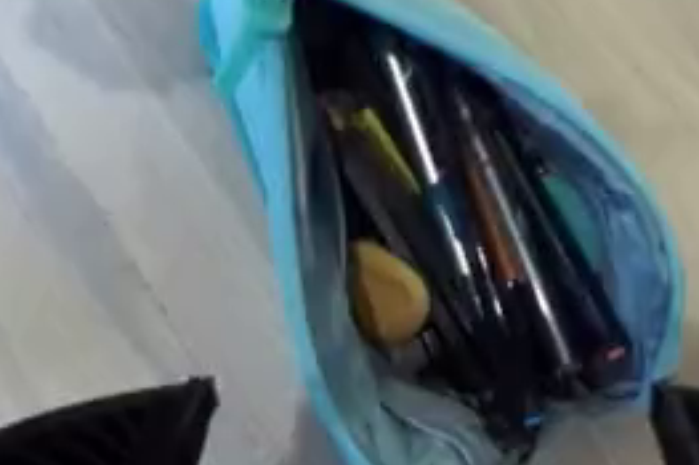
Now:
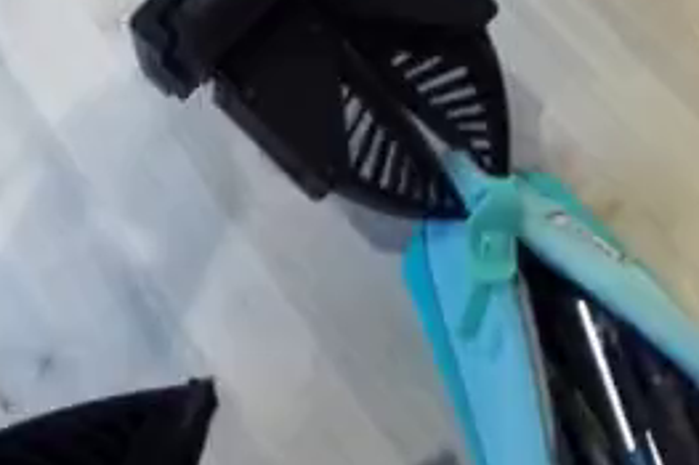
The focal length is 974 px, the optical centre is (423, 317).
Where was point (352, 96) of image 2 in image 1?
out of view
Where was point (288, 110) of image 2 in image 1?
out of view
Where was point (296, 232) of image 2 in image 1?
out of view
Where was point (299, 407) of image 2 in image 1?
[114, 132]
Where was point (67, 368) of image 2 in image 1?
out of view
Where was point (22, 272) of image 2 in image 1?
out of view
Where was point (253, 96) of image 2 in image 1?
out of view
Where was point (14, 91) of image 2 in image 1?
out of view
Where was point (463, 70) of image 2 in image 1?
out of view
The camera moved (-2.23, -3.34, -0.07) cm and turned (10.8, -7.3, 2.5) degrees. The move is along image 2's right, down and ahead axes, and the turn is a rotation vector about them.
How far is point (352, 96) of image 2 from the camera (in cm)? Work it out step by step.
In image 1: out of view, so can't triangulate
Depth by eye ≈ 33.0 cm
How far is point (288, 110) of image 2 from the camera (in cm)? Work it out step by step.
In image 1: out of view, so can't triangulate
Depth by eye ≈ 31.1 cm
